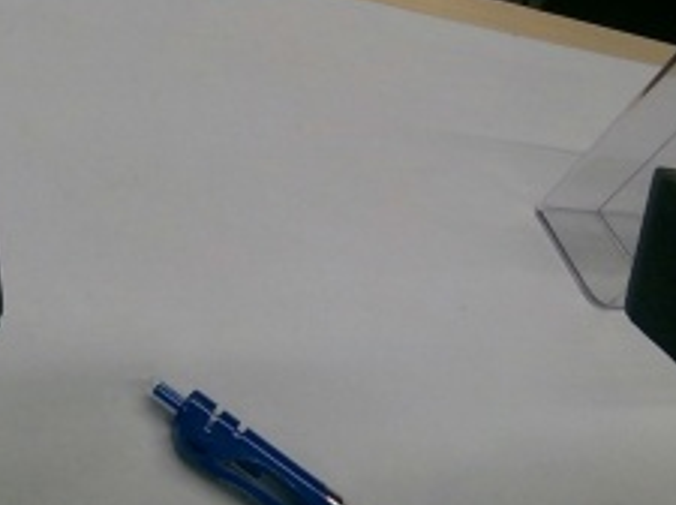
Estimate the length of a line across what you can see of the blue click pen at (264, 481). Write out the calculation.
Actual size ≈ 1.3 cm
Endpoints: (253, 497), (283, 455)
Size in pixels = √((283 − 253)² + (497 − 455)²) = 52 px
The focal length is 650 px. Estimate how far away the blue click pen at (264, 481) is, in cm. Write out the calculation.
Distance = focal length × actual size / size in pixels = 650 × 1.3 / 52 = 16.2 cm
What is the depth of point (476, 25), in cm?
49.1
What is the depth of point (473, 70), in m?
0.399
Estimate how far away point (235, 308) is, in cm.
21.8
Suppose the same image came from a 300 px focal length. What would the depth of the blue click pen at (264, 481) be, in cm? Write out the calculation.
Distance = focal length × actual size / size in pixels = 300 × 1.3 / 52 = 7.5 cm
